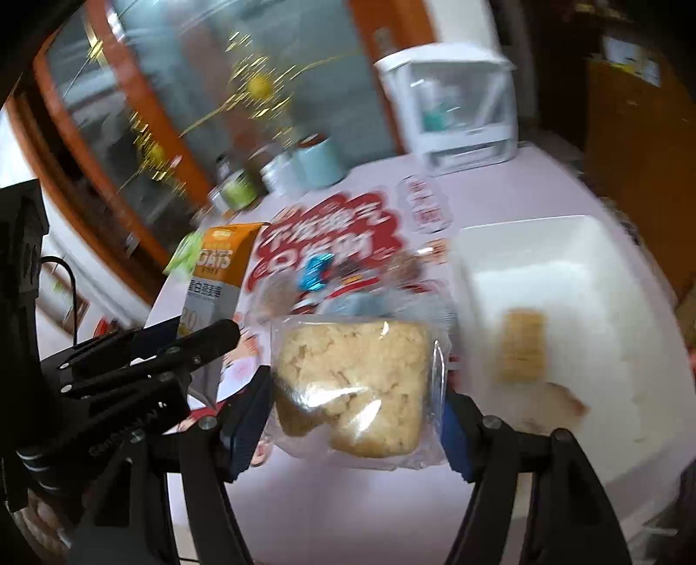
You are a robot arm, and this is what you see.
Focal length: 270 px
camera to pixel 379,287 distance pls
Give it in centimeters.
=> Estimated at 37 cm.
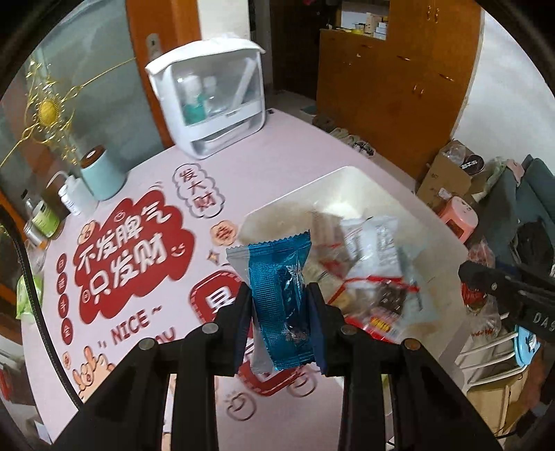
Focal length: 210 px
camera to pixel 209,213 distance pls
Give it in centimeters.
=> Estimated at 41 cm.
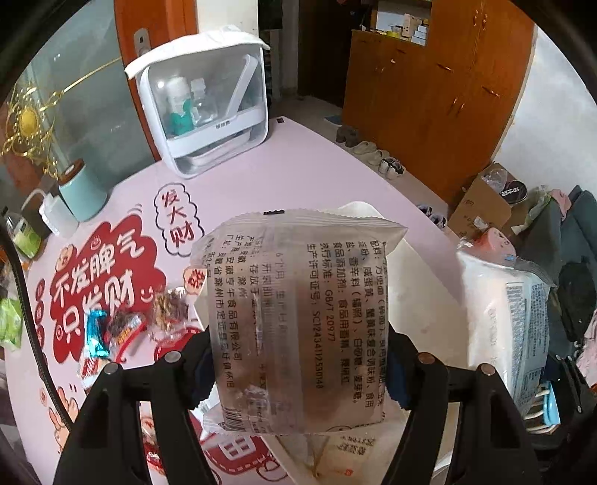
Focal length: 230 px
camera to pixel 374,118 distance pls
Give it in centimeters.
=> Estimated at 162 cm.
